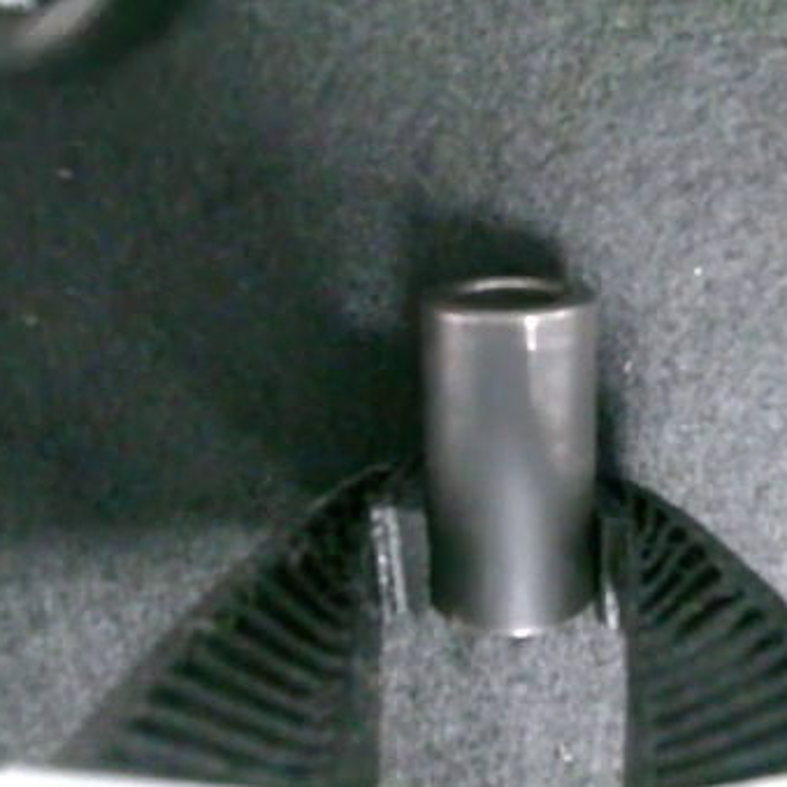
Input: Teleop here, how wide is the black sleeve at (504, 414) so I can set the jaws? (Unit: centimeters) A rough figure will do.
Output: ~2cm
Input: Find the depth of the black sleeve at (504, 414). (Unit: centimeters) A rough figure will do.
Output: ~11cm
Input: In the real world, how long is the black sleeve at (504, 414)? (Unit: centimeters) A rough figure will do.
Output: ~4cm
